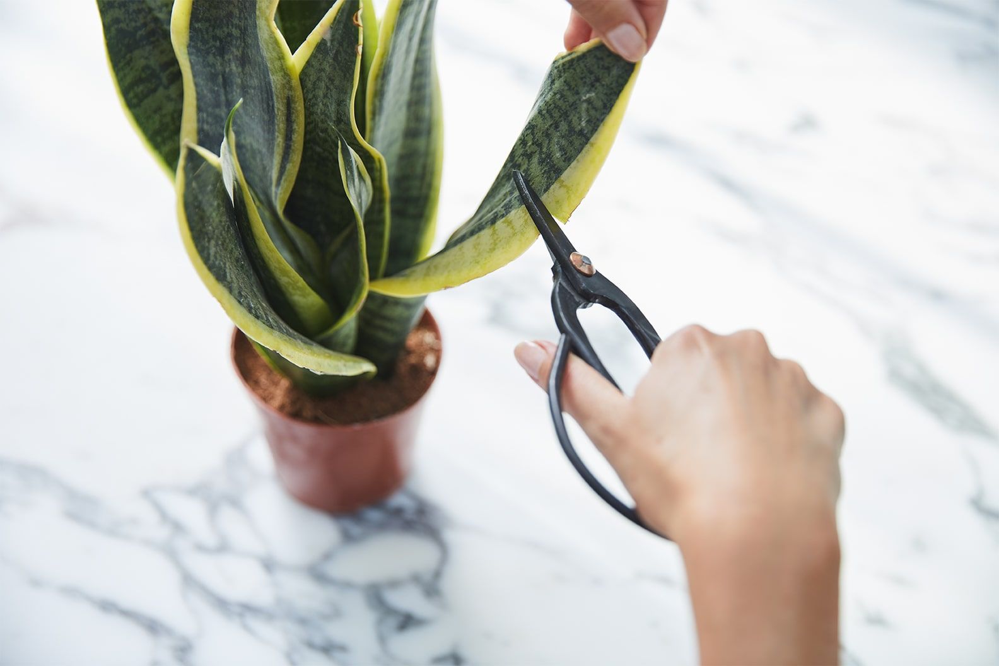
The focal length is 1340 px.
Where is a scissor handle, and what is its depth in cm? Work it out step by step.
Pixel: (590, 359)
Opposite edges: (571, 292), (607, 502)
Size in pixels = sqrt((607 - 571)**2 + (502 - 292)**2) = 213 px
Physical size ~ 8.9 cm
Depth = focal length * physical size / size in pixels = 1340 * 8.9 / 213 = 56.0 cm
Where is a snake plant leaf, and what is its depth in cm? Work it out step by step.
Pixel: (543, 164)
Opposite edges: (403, 296), (624, 60)
Size in pixels = sqrt((624 - 403)**2 + (296 - 60)**2) = 323 px
Physical size ~ 13.6 cm
Depth = focal length * physical size / size in pixels = 1340 * 13.6 / 323 = 56.4 cm
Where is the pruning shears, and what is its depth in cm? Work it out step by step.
Pixel: (574, 337)
Opposite edges: (519, 173), (622, 514)
Size in pixels = sqrt((622 - 519)**2 + (514 - 173)**2) = 356 px
Physical size ~ 15.4 cm
Depth = focal length * physical size / size in pixels = 1340 * 15.4 / 356 = 58.0 cm
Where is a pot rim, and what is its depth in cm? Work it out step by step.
Pixel: (335, 426)
Opposite edges: (247, 391), (434, 379)
Size in pixels = sqrt((434 - 247)**2 + (391 - 379)**2) = 187 px
Physical size ~ 9.4 cm
Depth = focal length * physical size / size in pixels = 1340 * 9.4 / 187 = 67.4 cm
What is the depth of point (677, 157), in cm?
94.2
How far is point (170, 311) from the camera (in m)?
0.832
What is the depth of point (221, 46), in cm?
57.0
